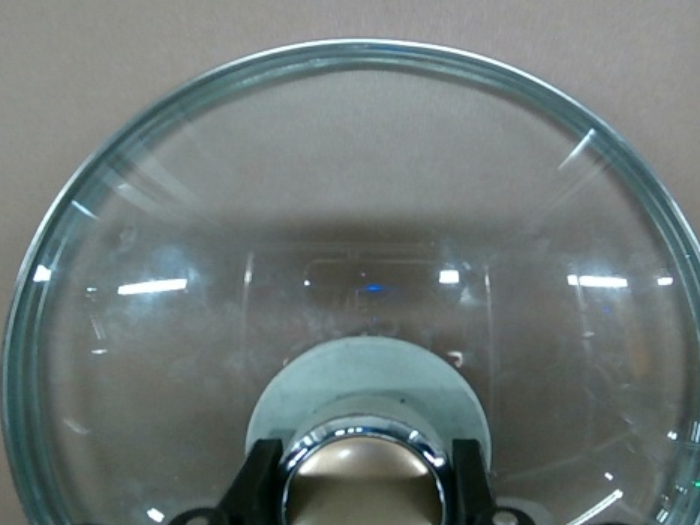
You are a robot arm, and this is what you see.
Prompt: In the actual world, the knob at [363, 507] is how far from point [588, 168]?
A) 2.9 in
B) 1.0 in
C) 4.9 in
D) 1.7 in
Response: C) 4.9 in

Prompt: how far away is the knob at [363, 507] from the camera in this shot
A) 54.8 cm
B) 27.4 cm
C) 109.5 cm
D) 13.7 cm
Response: D) 13.7 cm

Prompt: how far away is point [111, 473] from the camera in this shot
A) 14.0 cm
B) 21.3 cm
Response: B) 21.3 cm

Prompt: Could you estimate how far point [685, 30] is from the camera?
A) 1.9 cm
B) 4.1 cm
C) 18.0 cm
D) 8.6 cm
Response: C) 18.0 cm

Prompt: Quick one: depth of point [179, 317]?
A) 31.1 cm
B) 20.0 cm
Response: B) 20.0 cm

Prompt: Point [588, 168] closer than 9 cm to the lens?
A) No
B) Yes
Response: A) No

